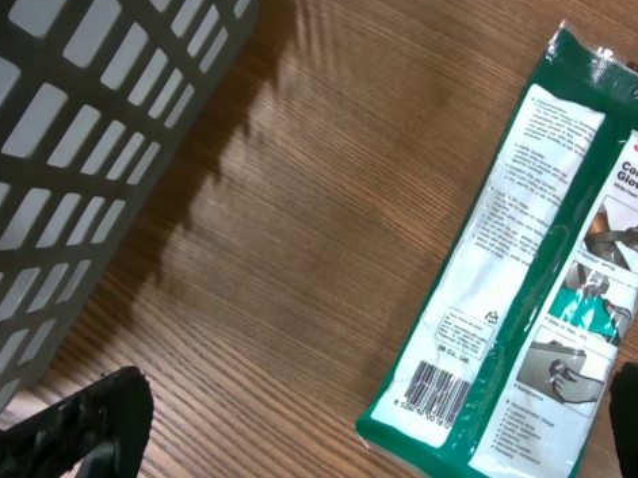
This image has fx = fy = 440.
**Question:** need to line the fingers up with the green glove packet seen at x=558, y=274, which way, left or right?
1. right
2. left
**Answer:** 1

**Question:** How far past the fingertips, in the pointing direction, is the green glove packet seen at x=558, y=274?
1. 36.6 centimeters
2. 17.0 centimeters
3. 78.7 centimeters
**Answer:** 2

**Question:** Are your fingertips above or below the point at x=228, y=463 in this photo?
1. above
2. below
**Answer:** 1

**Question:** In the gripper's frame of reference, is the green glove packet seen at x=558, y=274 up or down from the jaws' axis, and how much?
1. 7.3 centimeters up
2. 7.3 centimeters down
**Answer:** 2

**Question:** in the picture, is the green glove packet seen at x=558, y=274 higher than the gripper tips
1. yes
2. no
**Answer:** 1

